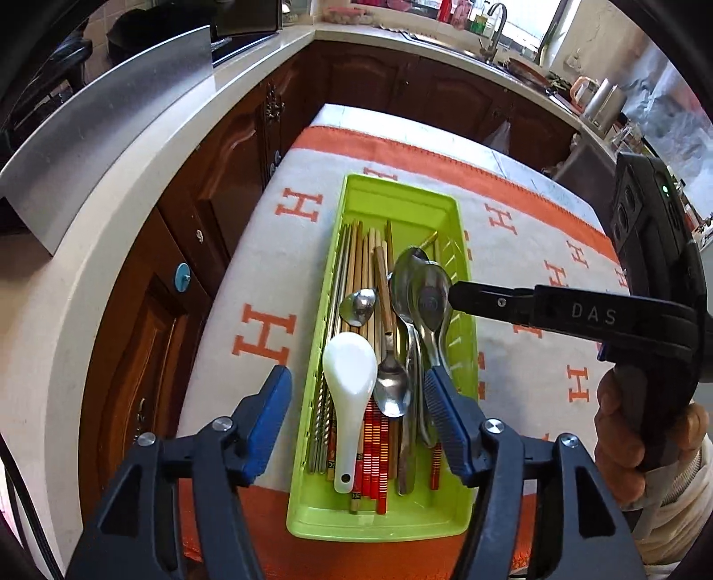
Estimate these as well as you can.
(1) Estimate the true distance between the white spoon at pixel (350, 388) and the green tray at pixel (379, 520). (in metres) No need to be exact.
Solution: approx. 0.11m
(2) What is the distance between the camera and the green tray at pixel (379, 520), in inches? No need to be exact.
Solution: approx. 6in
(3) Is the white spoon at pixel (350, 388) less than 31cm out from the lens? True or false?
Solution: true
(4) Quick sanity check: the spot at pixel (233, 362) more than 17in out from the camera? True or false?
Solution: false
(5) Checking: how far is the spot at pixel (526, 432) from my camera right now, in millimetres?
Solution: approx. 205mm
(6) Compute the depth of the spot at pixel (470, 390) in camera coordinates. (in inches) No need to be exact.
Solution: approx. 7in
